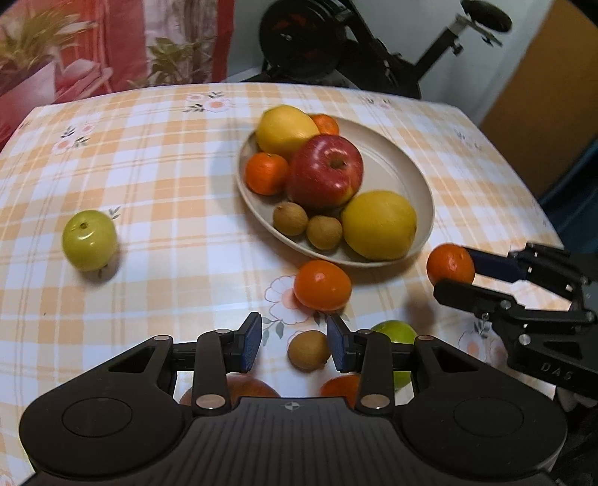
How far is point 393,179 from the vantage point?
0.29 m

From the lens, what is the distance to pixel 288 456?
0.04 m

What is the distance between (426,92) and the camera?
113.9 centimetres

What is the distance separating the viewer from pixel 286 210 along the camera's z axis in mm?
212

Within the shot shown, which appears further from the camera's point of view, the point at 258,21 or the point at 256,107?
the point at 258,21

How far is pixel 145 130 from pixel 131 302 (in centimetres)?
21.3

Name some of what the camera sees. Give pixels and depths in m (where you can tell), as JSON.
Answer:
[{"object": "beige plate", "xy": [395, 164], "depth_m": 0.295}, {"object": "green apple", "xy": [89, 239], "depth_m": 0.161}, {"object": "green fruit", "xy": [392, 332]}, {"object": "red apple", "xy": [325, 175], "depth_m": 0.202}, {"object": "kiwi", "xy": [308, 349], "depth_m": 0.169}]

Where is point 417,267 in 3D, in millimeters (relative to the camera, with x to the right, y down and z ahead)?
(117, 13, 244)

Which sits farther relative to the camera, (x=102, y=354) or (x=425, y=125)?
(x=425, y=125)

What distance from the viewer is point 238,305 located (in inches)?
7.78

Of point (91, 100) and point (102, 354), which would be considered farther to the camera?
point (91, 100)

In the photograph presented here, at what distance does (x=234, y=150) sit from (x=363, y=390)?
0.883 feet

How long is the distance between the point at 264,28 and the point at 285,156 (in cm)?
132.9

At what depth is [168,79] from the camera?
2.065 ft

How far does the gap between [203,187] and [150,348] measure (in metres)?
0.18

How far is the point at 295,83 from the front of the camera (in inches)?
49.52

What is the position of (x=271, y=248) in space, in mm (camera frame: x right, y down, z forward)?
(-17, -5, 226)

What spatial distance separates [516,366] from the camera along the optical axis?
102 millimetres
